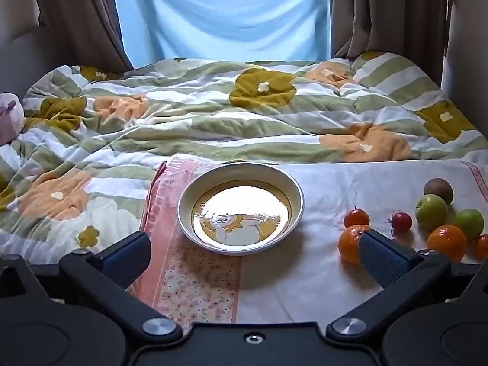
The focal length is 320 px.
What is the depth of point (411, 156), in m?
0.888
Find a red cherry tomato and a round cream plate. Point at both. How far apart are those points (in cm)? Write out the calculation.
Red cherry tomato: pixel (354, 216), depth ≈ 45.9 cm
Round cream plate: pixel (238, 209), depth ≈ 52.4 cm
Gap across the image ≈ 17.4 cm
Depth gap = 52.4 − 45.9 = 6.5 cm
Distance = √(gap across the image² + depth gap²) = √(17.4² + 6.5²) = 18.6 cm
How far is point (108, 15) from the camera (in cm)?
145.4
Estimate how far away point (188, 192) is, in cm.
53.1
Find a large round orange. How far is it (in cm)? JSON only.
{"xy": [447, 240], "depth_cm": 38.4}
